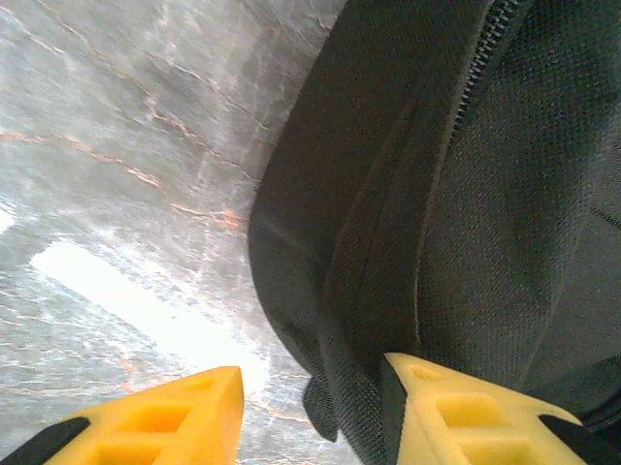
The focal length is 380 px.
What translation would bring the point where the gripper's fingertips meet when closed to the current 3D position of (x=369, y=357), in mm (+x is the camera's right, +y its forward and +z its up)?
(16, 7, 2)

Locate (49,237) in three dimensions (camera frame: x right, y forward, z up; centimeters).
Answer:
(-10.9, 16.1, -0.2)

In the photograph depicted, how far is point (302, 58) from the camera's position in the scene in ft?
0.566

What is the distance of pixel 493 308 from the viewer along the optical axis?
10.8 centimetres

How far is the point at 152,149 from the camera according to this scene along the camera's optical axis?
0.537 feet

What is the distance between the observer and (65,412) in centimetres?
18.8

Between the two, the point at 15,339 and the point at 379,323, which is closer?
the point at 379,323

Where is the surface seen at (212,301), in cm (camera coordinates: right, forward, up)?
(-4.8, 19.5, -3.5)

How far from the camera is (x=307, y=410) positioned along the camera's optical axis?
0.236m

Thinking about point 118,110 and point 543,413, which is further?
point 118,110

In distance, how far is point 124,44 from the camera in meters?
0.149

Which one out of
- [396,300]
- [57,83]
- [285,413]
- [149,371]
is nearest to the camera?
[396,300]

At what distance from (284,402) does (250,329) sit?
0.058 metres

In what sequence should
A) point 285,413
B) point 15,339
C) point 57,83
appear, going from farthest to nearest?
point 285,413 > point 15,339 > point 57,83

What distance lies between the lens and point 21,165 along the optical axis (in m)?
0.150

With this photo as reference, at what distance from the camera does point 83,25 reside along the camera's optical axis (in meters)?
0.143

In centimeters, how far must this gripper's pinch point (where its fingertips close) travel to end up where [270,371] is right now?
13.7

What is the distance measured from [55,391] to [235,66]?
0.575 feet

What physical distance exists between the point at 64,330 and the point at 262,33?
162 millimetres

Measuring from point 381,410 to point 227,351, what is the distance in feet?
0.423

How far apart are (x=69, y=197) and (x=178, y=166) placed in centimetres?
4.6

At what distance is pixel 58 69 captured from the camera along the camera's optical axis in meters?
0.144

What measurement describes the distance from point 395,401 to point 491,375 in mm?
47

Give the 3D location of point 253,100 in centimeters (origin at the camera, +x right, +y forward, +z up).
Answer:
(-2.3, 17.1, 6.0)

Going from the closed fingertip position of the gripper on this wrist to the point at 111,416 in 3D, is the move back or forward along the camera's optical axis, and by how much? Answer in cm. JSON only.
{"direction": "back", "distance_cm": 2.8}

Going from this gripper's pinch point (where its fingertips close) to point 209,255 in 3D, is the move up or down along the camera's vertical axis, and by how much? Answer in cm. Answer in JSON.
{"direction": "up", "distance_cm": 2.4}

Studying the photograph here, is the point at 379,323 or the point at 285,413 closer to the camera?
the point at 379,323
